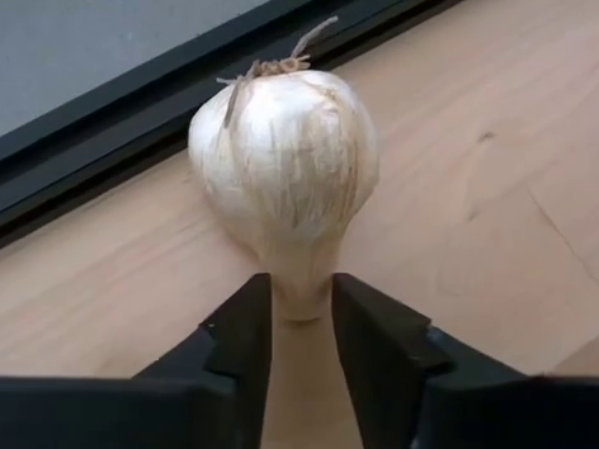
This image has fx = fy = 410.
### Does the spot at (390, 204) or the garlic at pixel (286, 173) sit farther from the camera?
the spot at (390, 204)

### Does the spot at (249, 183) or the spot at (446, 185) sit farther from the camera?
the spot at (446, 185)

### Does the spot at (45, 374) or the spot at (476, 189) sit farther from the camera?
the spot at (476, 189)

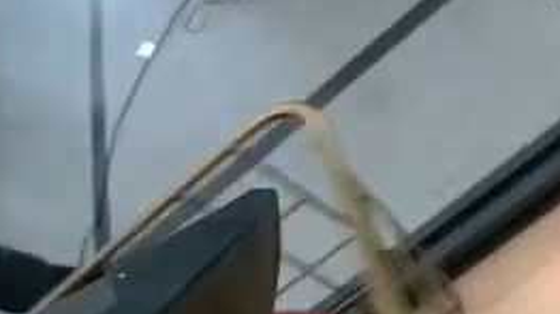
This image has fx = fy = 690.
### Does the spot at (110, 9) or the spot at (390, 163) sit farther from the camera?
the spot at (110, 9)

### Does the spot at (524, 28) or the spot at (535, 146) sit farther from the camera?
the spot at (524, 28)

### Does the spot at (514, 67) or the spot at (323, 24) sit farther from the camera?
the spot at (323, 24)

